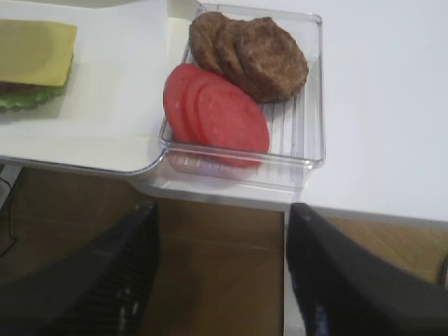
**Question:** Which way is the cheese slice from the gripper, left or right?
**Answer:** left

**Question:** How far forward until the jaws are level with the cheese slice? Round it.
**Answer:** about 24 cm

